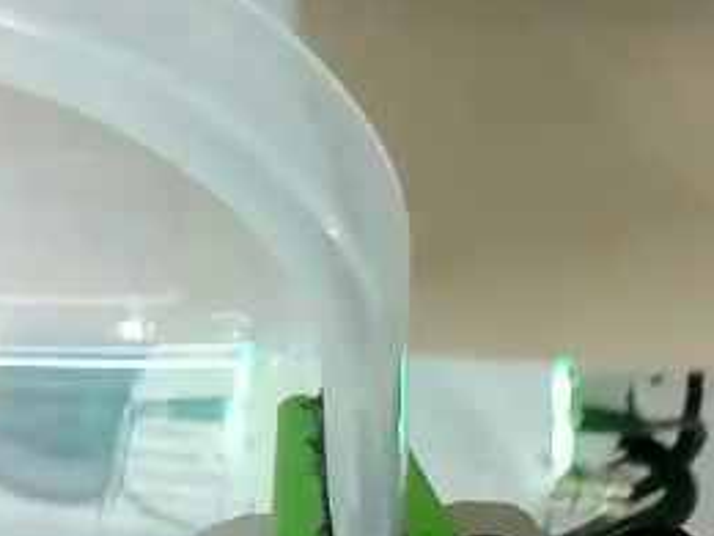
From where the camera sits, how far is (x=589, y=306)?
0.255 metres

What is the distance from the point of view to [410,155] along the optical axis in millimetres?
219

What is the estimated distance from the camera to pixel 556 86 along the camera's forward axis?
202 millimetres

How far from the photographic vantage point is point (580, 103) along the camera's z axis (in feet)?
0.671

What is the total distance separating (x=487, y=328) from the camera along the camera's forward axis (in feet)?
0.867

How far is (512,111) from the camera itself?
207mm

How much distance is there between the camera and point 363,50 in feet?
0.650

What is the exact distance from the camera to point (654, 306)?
253mm
